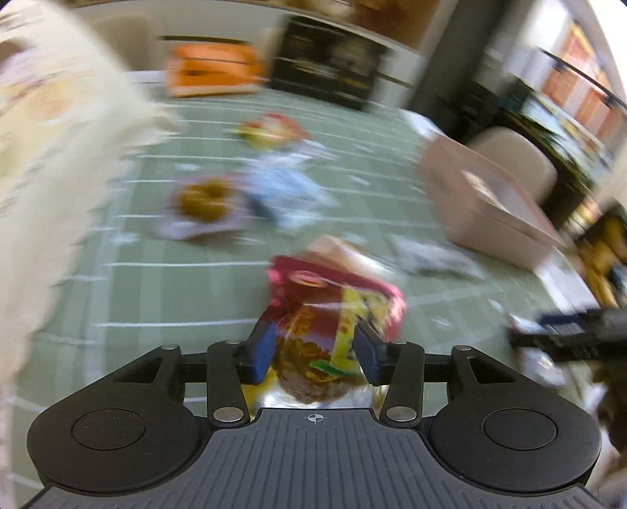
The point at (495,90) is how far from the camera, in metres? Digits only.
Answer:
1.728
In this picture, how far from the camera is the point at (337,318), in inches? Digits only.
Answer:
5.7
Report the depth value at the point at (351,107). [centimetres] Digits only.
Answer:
53.9
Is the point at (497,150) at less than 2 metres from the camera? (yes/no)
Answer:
yes
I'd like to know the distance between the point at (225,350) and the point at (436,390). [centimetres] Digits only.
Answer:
16.7
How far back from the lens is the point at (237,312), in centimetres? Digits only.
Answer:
18.8
